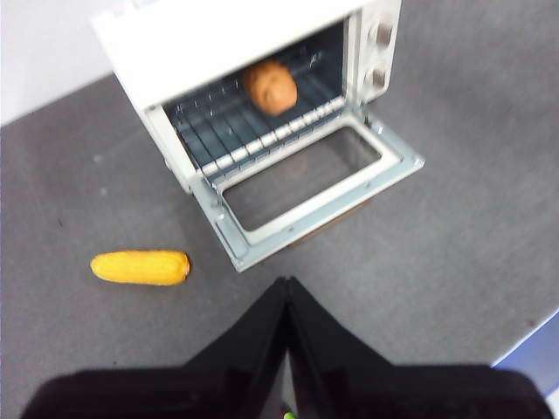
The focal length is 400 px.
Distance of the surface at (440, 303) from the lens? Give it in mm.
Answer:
Estimated at 488 millimeters.
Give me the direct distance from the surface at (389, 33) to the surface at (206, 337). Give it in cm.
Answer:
Looks like 45.4 centimeters.
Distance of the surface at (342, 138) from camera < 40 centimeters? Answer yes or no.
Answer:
No
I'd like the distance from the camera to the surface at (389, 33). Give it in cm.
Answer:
About 51.5 centimeters.
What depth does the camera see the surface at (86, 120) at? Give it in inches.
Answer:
About 28.2 inches.
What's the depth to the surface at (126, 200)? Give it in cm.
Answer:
Depth: 61.8 centimeters.
